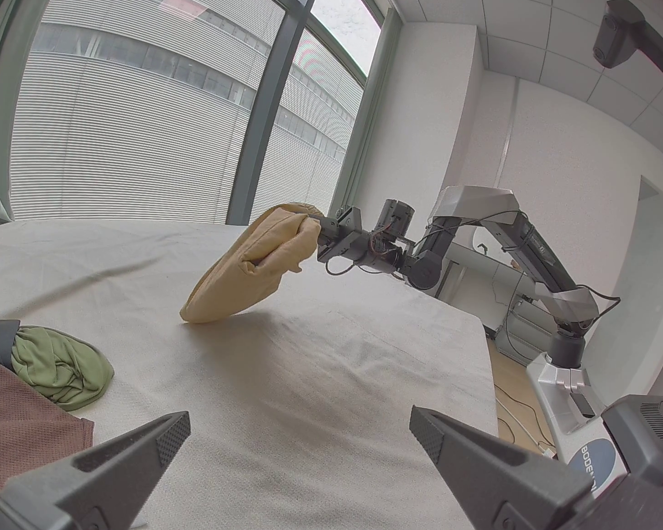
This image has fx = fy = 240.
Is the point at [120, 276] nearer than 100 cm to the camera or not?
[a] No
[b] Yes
b

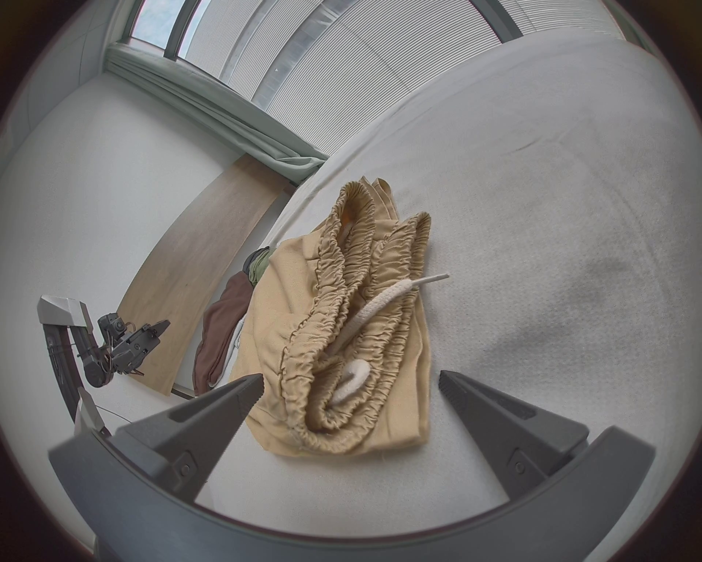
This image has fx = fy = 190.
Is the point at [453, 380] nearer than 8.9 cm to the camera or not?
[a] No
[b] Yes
b

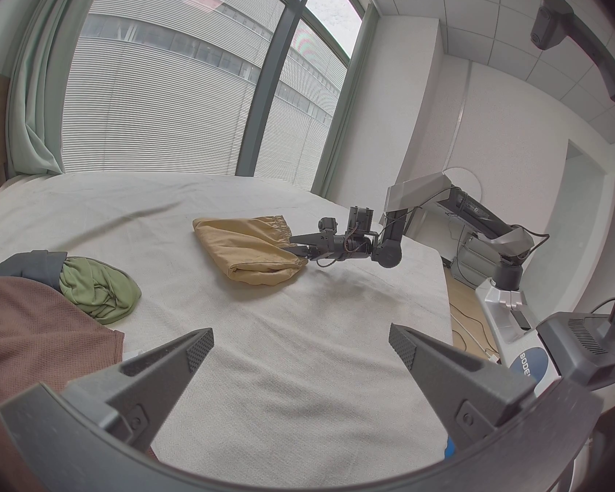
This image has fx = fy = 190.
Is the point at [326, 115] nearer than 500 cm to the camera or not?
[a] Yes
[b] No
a

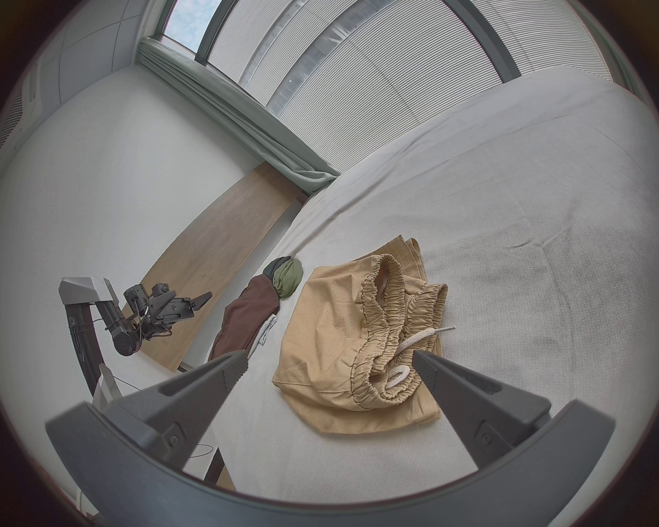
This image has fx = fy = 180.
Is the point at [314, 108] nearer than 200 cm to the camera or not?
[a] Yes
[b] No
a

